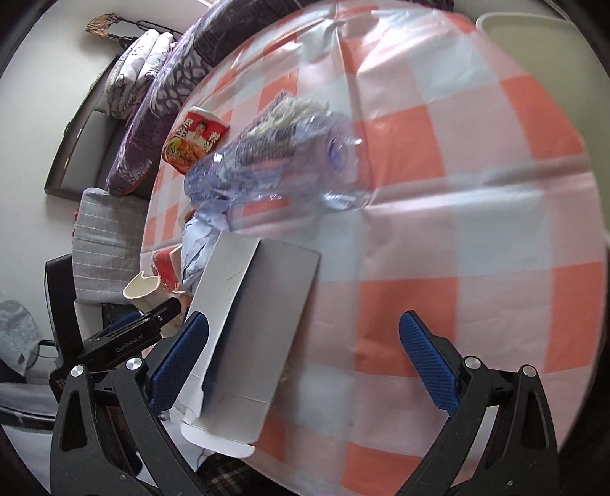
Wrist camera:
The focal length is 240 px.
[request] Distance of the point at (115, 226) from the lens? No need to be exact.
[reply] 41 inches.
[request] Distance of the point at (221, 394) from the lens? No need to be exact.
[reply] 5 inches.
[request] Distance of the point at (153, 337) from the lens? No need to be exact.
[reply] 6 inches.
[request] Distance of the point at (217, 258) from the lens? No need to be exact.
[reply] 6 inches.
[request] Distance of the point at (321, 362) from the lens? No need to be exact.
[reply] 5 inches.
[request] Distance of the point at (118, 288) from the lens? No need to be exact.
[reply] 41 inches.
